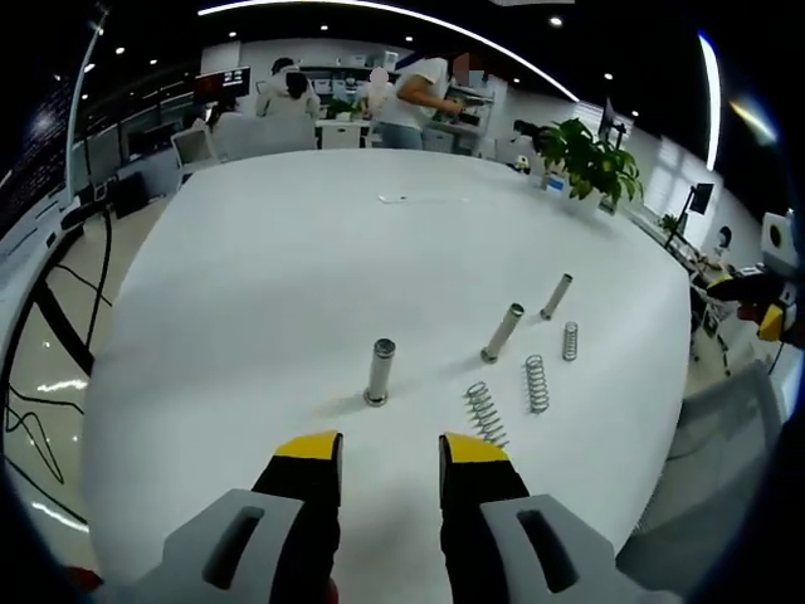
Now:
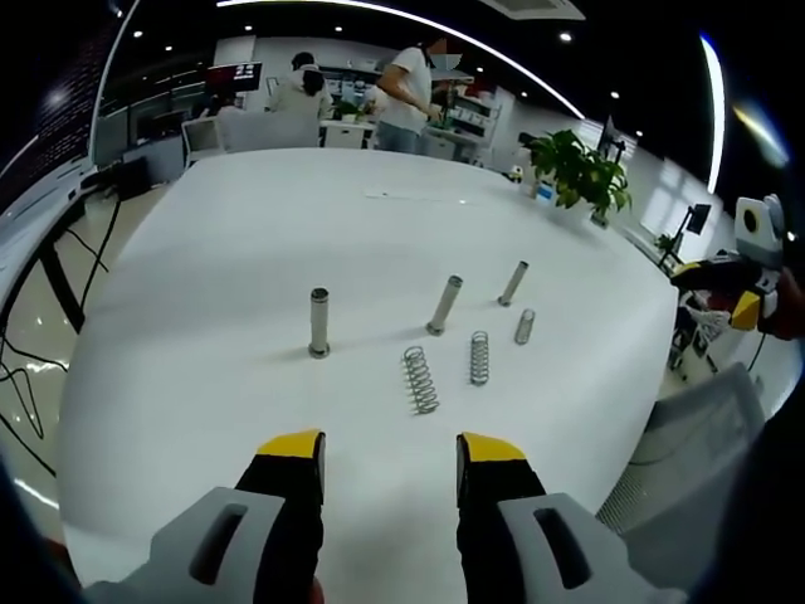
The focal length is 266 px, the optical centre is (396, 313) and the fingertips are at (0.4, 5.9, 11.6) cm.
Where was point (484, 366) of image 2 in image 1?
[543, 392]
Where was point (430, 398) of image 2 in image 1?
[500, 435]
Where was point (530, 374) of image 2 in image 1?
[582, 393]
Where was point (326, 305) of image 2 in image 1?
[390, 359]
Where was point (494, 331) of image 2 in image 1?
[545, 351]
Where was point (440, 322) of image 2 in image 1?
[496, 350]
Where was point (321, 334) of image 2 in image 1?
[380, 383]
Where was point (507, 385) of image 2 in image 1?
[564, 410]
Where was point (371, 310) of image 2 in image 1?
[420, 340]
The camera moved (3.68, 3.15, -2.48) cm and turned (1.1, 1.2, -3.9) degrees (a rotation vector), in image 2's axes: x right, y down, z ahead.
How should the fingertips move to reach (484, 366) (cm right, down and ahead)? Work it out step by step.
Match in image 1: (543, 392)
Lens distortion: too large to triangulate
Depth by eye ≈ 22.1 cm
Right of the camera ≈ 7.7 cm
Down from the camera ≈ 4.6 cm
From the fingertips = (right, down, depth) - fingertips = (7.7, 4.6, 22.1) - (0.4, 5.9, 11.6) = (7.3, -1.3, 10.5) cm
Would the fingertips close on that exact spot? no
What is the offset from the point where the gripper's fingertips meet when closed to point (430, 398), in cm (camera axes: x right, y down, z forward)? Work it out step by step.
Match in image 1: (500, 435)
Lens distortion: too large to triangulate
Depth by eye ≈ 19.1 cm
Right of the camera ≈ 2.6 cm
Down from the camera ≈ 6.3 cm
From the fingertips = (right, down, depth) - fingertips = (2.6, 6.3, 19.1) - (0.4, 5.9, 11.6) = (2.2, 0.4, 7.5) cm
Would the fingertips close on that exact spot? no
